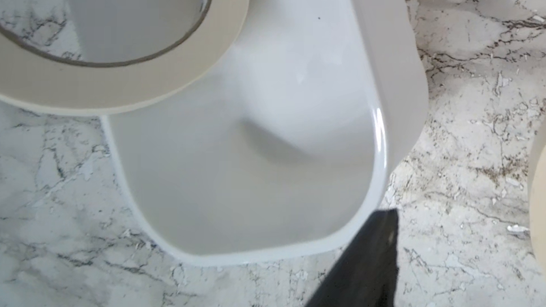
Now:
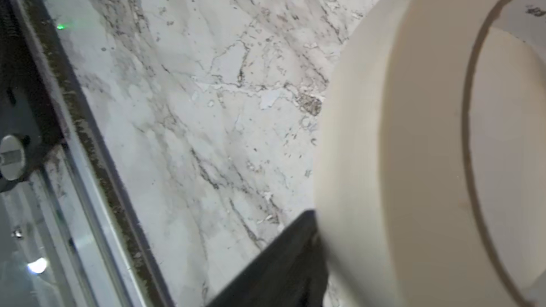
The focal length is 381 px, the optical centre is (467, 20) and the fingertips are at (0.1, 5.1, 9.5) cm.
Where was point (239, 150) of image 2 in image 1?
[90, 223]
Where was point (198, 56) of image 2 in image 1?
[23, 186]
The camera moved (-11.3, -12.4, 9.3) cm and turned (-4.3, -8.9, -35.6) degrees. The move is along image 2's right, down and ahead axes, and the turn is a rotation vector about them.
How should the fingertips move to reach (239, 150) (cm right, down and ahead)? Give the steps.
Match in image 1: (90, 223)
Lens distortion: small
Corrected for the turn = (90, 223) rotated by (4.3, 8.9, 35.6) degrees = (163, -35)
Parallax in y = -35 − 150 = -185 px
Pixels from centre = -35 − 20 = -55 px
Depth = (focal length × move down − pixels from centre × move ahead) ÷ parallax = (381 × (-12.4) − (-55) × 9.3) ÷ (-185) = (-4724.4 − (-511.5)) ÷ (-185) = -4212.9 ÷ (-185) = 22.8 cm
Right of the camera ≈ -13.7 cm
Down from the camera ≈ 7.3 cm
From the fingertips = (right, down, depth) − fingertips = (-13.7, 7.3, 22.8) − (0.1, 5.1, 9.5) = (-13.8, 2.2, 13.3) cm
Between the fingers? no
